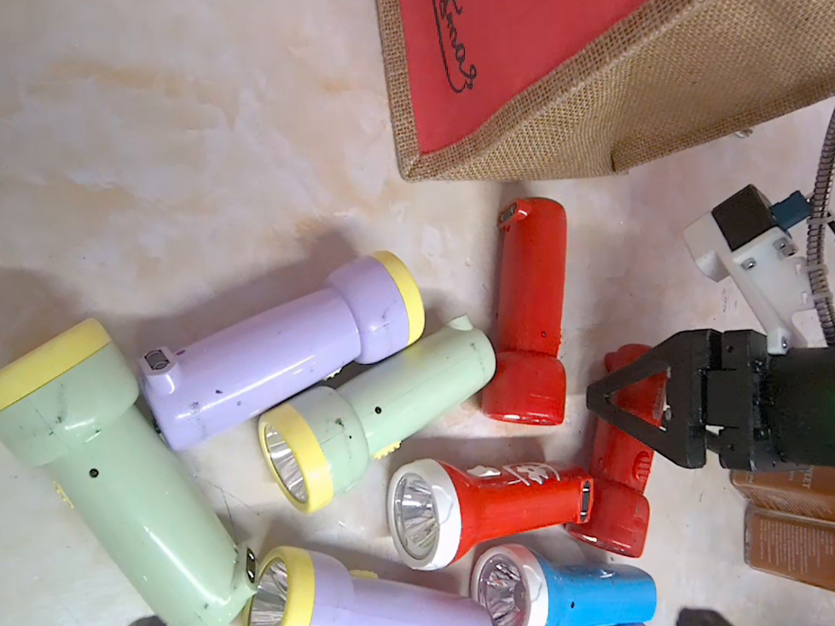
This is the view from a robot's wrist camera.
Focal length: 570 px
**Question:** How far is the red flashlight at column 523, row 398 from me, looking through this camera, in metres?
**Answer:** 0.302 metres

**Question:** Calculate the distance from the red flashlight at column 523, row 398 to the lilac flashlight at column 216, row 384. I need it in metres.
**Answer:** 0.157 metres

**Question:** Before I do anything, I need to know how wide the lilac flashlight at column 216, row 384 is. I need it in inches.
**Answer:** 1.4 inches

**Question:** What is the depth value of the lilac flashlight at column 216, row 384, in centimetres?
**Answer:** 22.3 centimetres

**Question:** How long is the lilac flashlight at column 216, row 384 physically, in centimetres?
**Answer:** 11.9 centimetres

